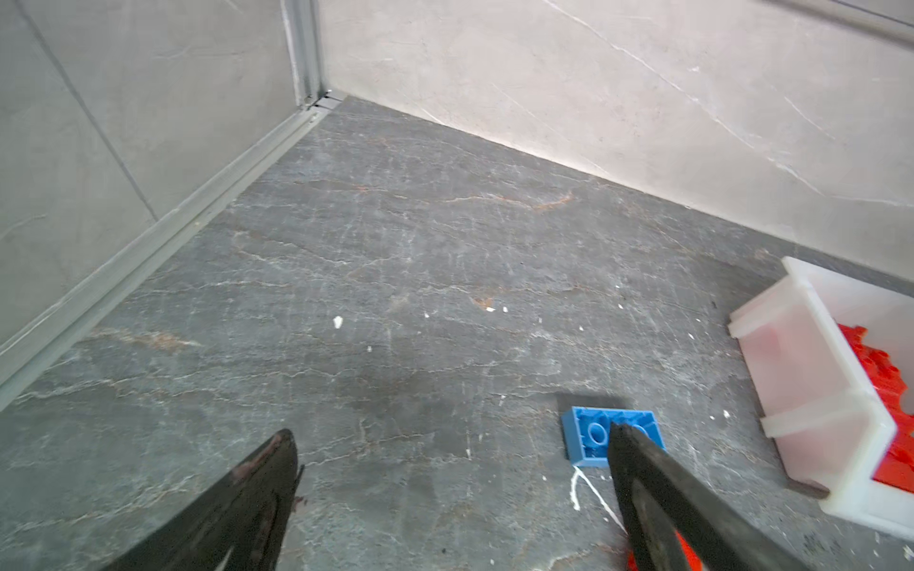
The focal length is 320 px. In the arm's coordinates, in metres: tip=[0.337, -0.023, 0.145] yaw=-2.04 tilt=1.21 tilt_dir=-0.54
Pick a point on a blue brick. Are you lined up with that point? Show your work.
Blue brick: pixel (588, 434)
Where the gripper would land if lowered vertically: (411, 520)
Gap right in the picture ~ 0.115 m
Gap up in the picture ~ 0.043 m
Picture right, in the arm's axes = (cos(yaw), sin(yaw)) = (cos(-2.04), sin(-2.04)) = (-0.452, -0.892)
Picture up, in the arm's axes = (-sin(yaw), cos(yaw)) = (0.892, -0.452)
Move = gap right * picture right + gap up * picture up = 0.115 * (-0.452, -0.892) + 0.043 * (0.892, -0.452) = (-0.014, -0.122) m
Goal = tip + move = (0.337, -0.023) + (-0.014, -0.122) = (0.323, -0.145) m
Distance to move = sqrt((-0.014)**2 + (-0.122)**2) = 0.123 m
Lined up (within 0.02 m)? 0.123 >= 0.02, so no
